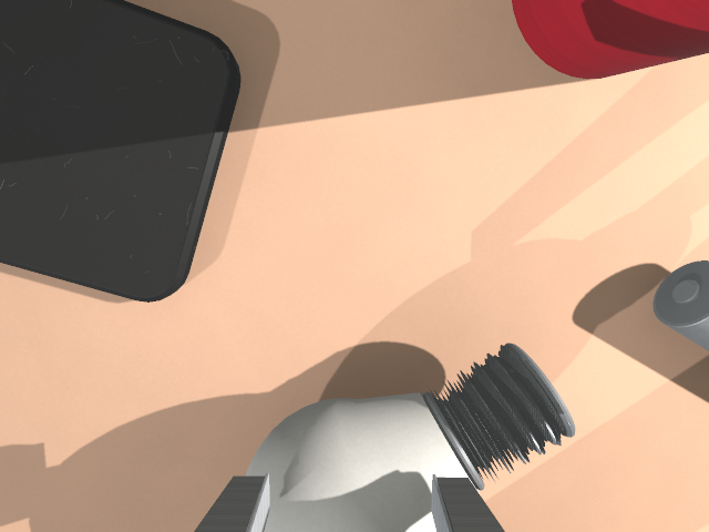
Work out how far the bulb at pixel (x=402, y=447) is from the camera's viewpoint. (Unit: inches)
3.6 inches
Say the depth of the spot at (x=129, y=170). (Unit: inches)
4.1 inches
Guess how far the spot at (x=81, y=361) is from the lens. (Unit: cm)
11.9 centimetres
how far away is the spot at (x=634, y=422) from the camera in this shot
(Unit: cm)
13.7 centimetres
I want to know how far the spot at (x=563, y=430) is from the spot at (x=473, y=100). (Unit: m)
0.085 metres
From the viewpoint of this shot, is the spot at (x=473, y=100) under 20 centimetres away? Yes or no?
Yes
